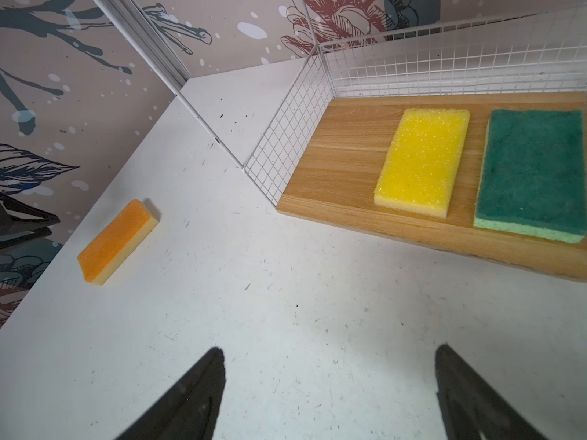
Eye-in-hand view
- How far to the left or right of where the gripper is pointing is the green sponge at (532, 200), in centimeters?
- 15.9 centimeters to the right
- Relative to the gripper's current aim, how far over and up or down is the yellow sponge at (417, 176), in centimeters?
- 8.6 centimeters to the right; 1.3 centimeters up
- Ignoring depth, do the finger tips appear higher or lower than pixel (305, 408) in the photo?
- Higher
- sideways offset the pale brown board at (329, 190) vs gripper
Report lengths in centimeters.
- 0.3 centimeters to the right
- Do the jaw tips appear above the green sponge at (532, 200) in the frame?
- No
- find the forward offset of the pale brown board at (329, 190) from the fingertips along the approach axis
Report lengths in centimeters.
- Approximately 20.9 centimeters
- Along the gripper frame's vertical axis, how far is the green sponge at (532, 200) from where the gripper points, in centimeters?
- 1.2 centimeters up
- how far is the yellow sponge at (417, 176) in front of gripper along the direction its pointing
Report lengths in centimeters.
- Approximately 16.4 centimeters
